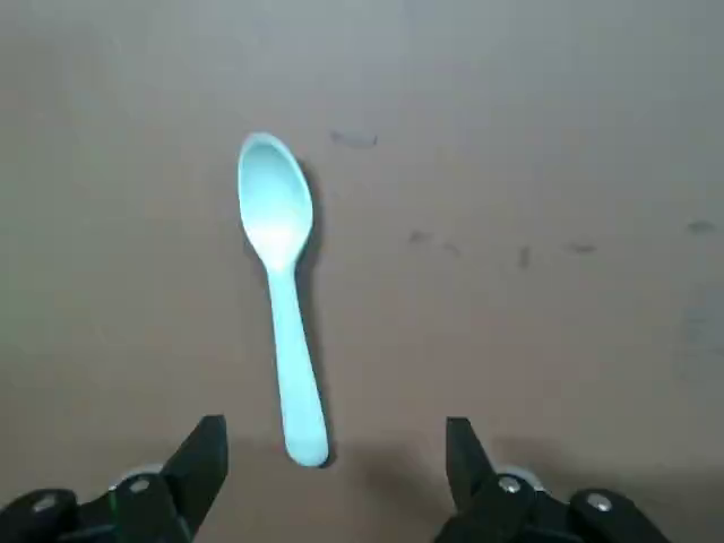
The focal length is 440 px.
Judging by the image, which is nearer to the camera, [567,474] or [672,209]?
[672,209]

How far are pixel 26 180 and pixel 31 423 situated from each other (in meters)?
0.165

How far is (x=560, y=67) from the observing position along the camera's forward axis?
0.476 ft

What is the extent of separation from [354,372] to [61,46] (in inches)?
8.34

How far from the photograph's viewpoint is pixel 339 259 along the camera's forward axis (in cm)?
18.9

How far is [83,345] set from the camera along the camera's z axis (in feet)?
0.843

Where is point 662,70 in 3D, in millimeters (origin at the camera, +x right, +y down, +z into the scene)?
(93, -63, 136)

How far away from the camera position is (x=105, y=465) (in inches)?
10.86

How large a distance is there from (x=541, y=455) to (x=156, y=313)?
0.197 metres

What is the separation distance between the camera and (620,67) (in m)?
0.139

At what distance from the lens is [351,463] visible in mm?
211

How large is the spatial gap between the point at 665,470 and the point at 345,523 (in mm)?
146

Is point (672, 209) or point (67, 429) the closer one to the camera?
point (672, 209)

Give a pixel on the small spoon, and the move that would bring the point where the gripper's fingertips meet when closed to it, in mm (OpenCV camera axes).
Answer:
[284,294], offset (-26, -45, 38)

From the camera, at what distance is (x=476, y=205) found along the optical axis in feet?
0.541

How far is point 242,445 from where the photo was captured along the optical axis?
23.2 cm

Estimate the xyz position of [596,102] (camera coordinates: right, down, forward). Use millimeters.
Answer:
(77, -57, 144)

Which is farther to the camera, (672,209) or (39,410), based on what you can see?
(39,410)
